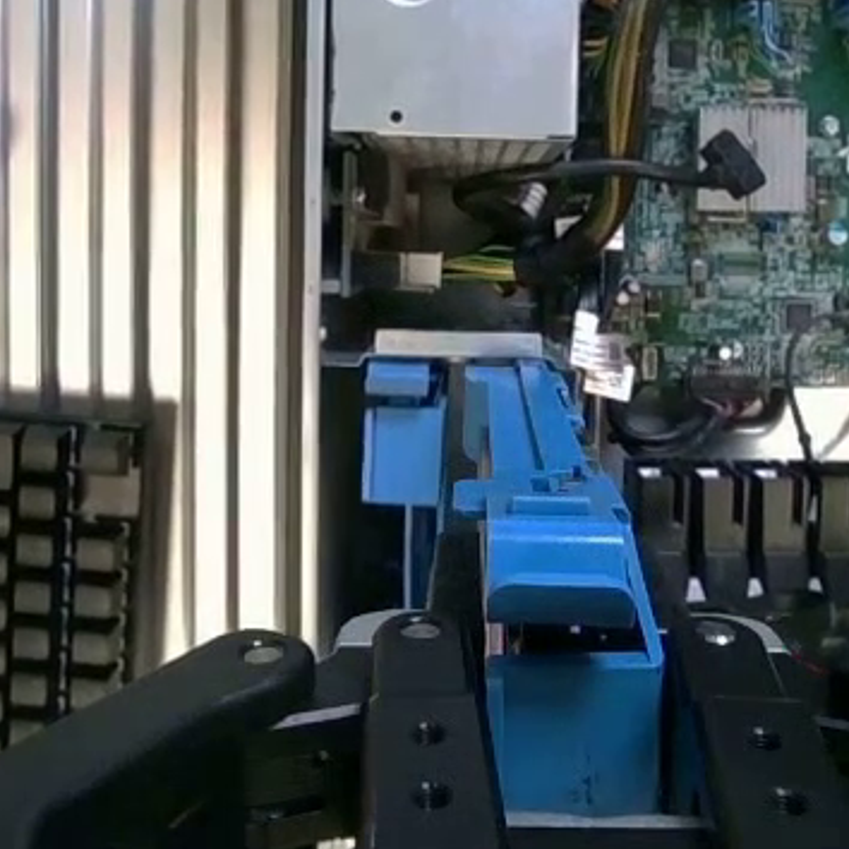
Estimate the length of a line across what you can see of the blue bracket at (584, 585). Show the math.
True size ≈ 2.0 cm
Edge pixels: (484, 602), (643, 576)
Apparent size = √((643 − 484)² + (602 − 576)²) = 161 px
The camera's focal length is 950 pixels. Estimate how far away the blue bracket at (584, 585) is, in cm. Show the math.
Distance from the camera = focal length × true size / apparent size = 950 × 2.0 / 161 = 11.8 cm
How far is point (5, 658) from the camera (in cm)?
37.9
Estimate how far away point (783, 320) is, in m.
0.394
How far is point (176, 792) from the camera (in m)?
0.088
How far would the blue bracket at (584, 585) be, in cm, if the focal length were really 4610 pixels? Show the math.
Distance from the camera = focal length × true size / apparent size = 4610 × 2.0 / 161 = 57.3 cm
